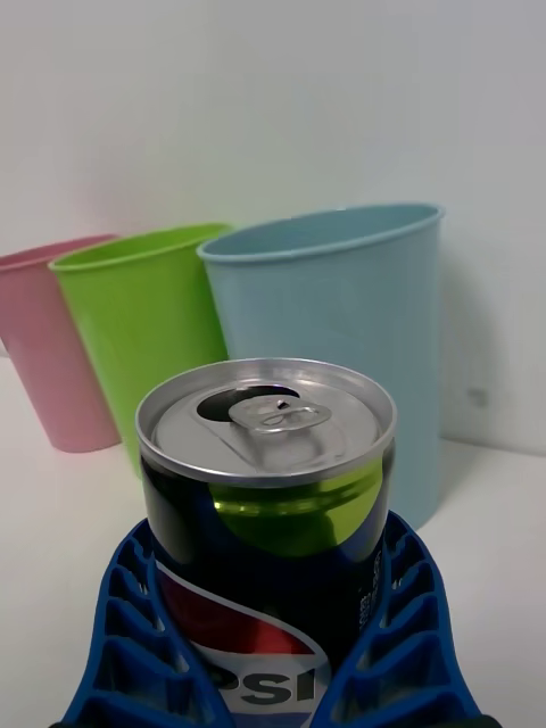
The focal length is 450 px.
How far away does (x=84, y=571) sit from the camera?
351mm

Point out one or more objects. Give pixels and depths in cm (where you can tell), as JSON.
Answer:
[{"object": "can", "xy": [267, 512]}, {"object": "light blue bin", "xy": [341, 342], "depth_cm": 25.5}]

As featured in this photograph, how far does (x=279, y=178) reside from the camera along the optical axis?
0.404m

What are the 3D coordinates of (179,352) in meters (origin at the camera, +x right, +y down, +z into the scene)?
(-0.072, -0.012, 0.365)

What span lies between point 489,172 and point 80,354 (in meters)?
0.404

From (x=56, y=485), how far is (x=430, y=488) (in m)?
0.370

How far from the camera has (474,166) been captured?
31.8cm

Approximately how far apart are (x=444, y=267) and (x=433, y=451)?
0.147 metres

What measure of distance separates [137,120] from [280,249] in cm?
23.4

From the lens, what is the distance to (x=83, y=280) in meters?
0.339

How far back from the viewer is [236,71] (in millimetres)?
383

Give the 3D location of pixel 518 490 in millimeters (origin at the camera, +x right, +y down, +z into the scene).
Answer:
(197, 97, 349)

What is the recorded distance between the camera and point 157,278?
1.100 ft

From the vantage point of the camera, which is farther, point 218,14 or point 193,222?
point 193,222

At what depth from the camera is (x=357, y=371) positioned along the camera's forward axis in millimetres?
263

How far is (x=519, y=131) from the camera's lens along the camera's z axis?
0.296 m

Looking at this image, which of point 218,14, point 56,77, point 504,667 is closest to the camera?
point 504,667

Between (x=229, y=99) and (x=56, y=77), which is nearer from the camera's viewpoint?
(x=229, y=99)
